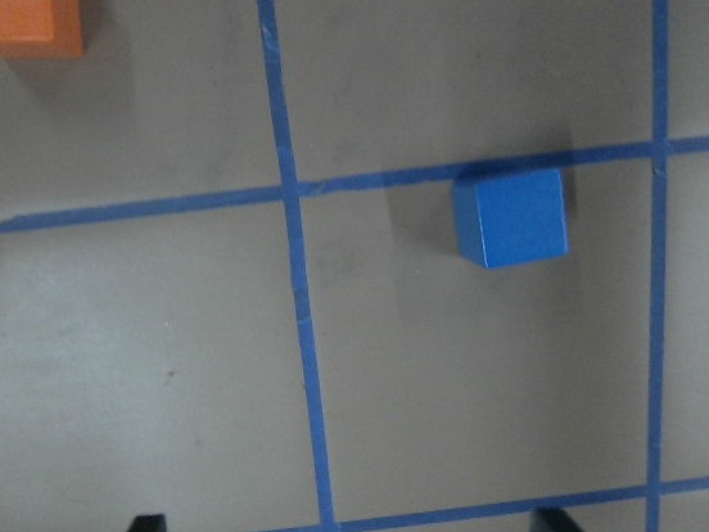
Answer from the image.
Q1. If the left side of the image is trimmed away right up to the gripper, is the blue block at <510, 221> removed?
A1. no

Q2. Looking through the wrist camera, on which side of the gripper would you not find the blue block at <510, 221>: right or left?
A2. left

